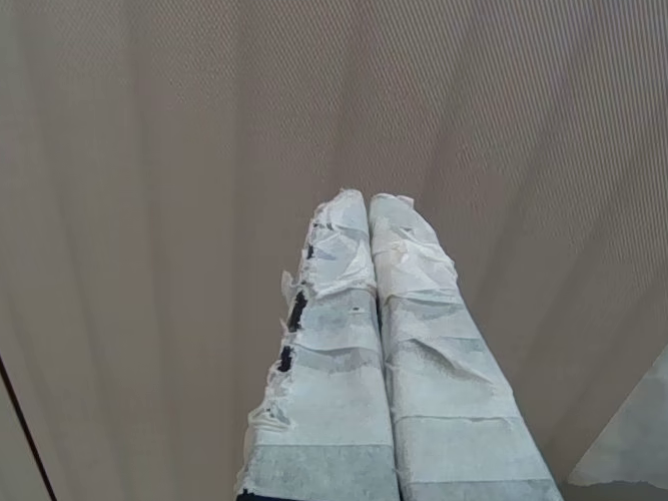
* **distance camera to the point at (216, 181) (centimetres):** 32.1
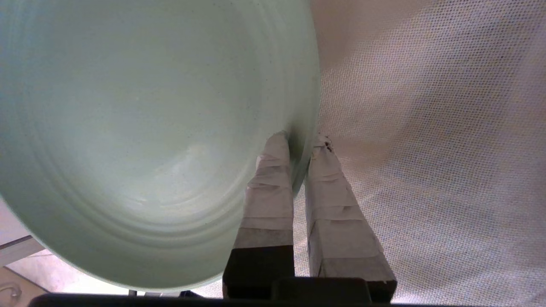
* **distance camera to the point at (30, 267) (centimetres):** 97.6
